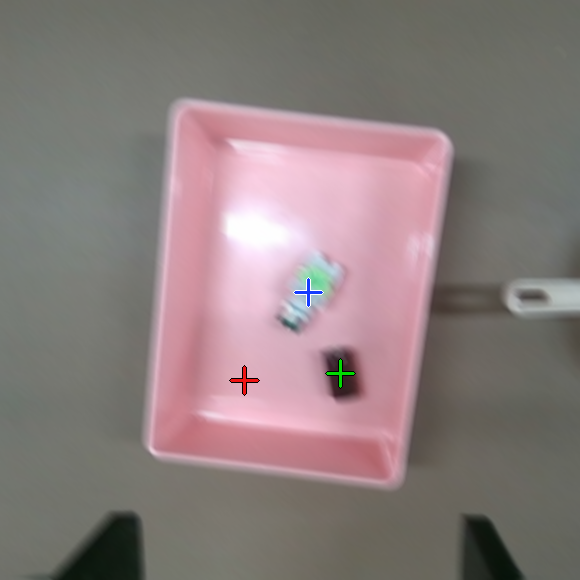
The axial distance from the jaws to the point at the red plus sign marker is 0.432 m.
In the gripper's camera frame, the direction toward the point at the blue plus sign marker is up.
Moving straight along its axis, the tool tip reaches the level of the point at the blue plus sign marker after 0.395 m.
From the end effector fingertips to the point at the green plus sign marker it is 0.412 m.
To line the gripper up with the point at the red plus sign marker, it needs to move 0.090 m left.
